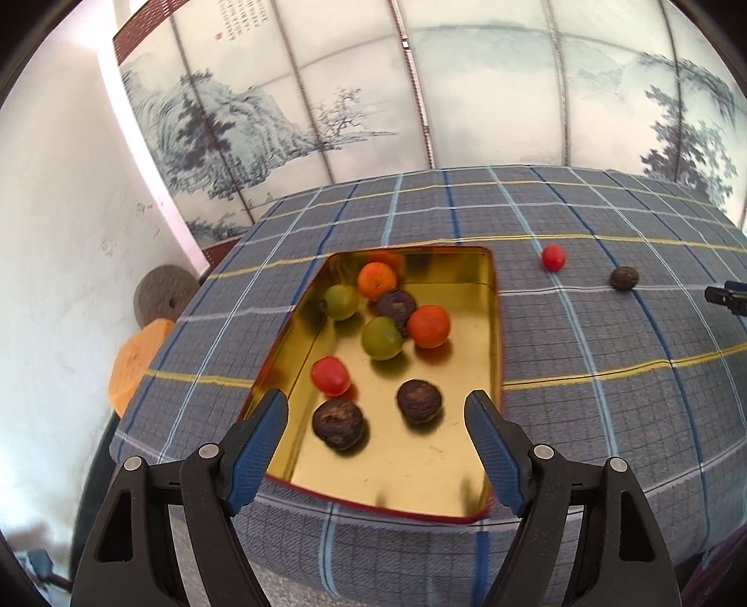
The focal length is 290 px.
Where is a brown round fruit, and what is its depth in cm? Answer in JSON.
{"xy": [395, 304], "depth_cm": 26.3}
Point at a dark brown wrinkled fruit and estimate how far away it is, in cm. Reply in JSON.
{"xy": [338, 422], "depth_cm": 19.2}
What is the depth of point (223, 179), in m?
1.189
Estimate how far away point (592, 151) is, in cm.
65.4
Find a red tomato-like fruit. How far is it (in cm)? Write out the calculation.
Location: (330, 376)
Edge pixels: (315, 386), (345, 367)
Size in the image = √((345 - 315)² + (386 - 367)²) = 36 px
Real size ≈ 2.9 cm
Depth = focal length · real size / size in the image = 290 · 2.9 / 36 = 23.4 cm
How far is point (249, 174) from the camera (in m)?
1.167
